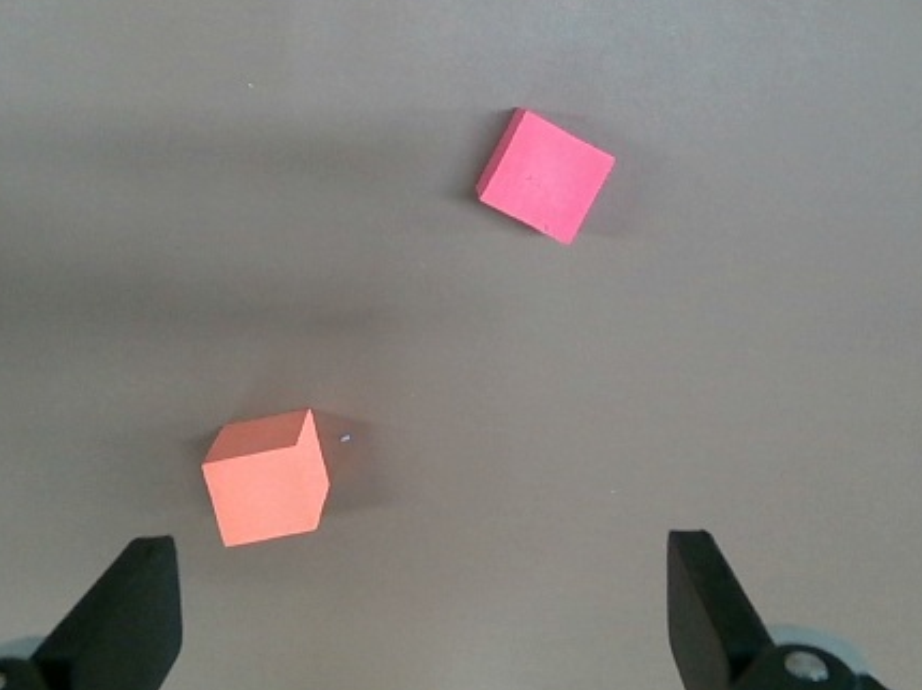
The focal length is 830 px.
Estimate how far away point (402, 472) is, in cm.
58.9
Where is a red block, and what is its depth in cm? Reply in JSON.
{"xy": [543, 176], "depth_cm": 49.3}
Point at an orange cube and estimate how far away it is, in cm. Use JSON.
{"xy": [264, 478], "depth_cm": 52.1}
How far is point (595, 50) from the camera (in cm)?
53.5
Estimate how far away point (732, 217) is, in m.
0.56
